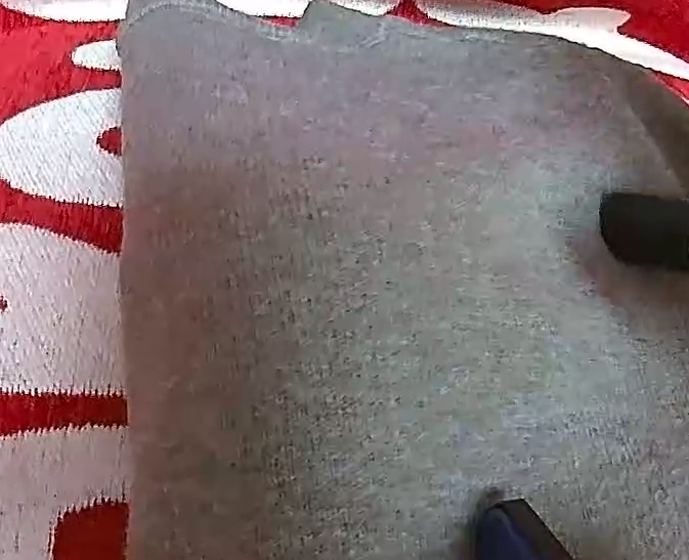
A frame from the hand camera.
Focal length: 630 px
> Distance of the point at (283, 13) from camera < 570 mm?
yes
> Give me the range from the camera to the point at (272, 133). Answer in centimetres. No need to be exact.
16
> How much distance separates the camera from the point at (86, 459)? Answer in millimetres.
142
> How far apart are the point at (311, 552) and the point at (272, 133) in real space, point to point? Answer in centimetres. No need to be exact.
10
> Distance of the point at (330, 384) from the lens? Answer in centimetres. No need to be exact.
12
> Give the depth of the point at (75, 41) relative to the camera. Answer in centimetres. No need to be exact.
24
